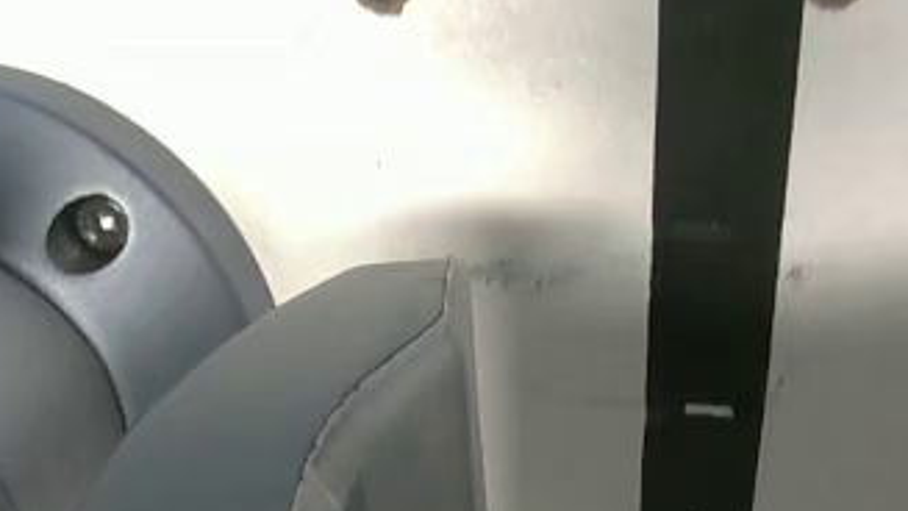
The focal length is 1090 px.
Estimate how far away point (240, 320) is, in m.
0.18
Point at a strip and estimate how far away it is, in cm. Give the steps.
Pixel: (720, 259)
Opposite edges: (650, 289), (777, 301)
Size in the image = sqrt((777 - 650)^2 + (301 - 289)^2) = 128 px
Physical size: about 2.0 cm
Depth = focal length * physical size / size in the image = 1090 * 2.0 / 128 = 17.0 cm
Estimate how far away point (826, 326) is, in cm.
17.5
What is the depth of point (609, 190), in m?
0.17
